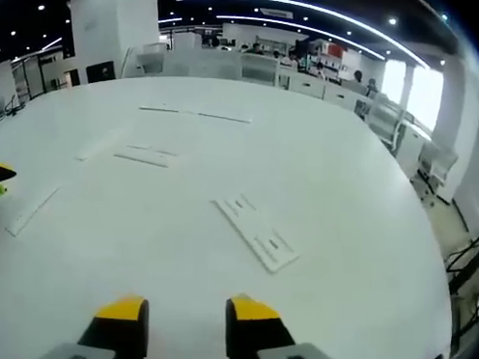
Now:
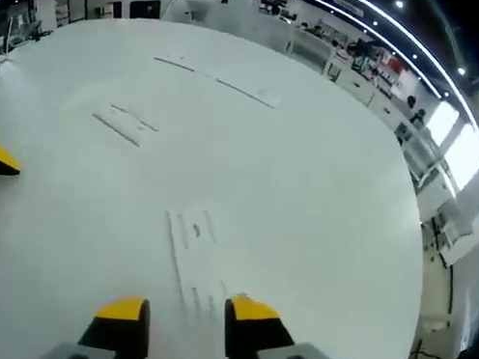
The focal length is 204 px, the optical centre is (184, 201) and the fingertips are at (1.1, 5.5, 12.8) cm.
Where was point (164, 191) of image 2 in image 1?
[204, 188]
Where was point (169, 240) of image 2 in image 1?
[223, 214]
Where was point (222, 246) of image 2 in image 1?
[262, 211]
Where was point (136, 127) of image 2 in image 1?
[159, 156]
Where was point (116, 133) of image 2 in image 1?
[143, 163]
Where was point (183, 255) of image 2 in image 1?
[238, 220]
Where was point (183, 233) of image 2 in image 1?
[232, 208]
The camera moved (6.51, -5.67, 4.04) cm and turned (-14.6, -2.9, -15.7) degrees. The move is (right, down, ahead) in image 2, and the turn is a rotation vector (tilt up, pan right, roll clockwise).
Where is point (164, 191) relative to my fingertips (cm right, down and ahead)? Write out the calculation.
In image 1: (204, 188)
Lens distortion: small
With the camera's turn undone = (204, 188) rotated by (14.6, 2.9, 15.7) degrees = (226, 142)
Disparity in x = 226 - 164 = 62 px
Pixels from centre = 226 - 184 = 42 px
Depth = (focal length · move right - pixels from centre · move ahead) / disparity = (204 · 6.51 - 42 · 4.04) / 62 = (1328.04 - 169.68) / 62 = 1158.36 / 62 = 18.7 cm
Right of the camera = (x - centre x) · depth / focal length = (164 - 184) · 18.7 / 204 = -1.8 cm
Down from the camera = (y - centre y) · depth / focal length = (191 - 201) · 18.7 / 204 = -0.9 cm
Offset = (right, down, depth) - fingertips = (-1.8, -0.9, 18.7) - (1.1, 5.5, 12.8) = (-2.9, -6.4, 5.9) cm
Is that point where the fingertips would close? no
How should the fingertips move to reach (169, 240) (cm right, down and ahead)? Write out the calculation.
In image 1: (223, 214)
Lens distortion: small
With the camera's turn undone = (223, 214) rotated by (14.6, 2.9, 15.7) degrees = (236, 174)
Disparity in x = 236 - 169 = 67 px
Pixels from centre = 236 - 184 = 52 px
Depth = (focal length · move right - pixels from centre · move ahead) / disparity = (204 · 6.51 - 52 · 4.04) / 67 = (1328.04 - 210.08) / 67 = 1117.96 / 67 = 16.7 cm
Right of the camera = (x - centre x) · depth / focal length = (169 - 184) · 16.7 / 204 = -1.2 cm
Down from the camera = (y - centre y) · depth / focal length = (240 - 201) · 16.7 / 204 = 3.2 cm
Offset = (right, down, depth) - fingertips = (-1.2, 3.2, 16.7) - (1.1, 5.5, 12.8) = (-2.3, -2.3, 3.9) cm
Is that point where the fingertips would close? no
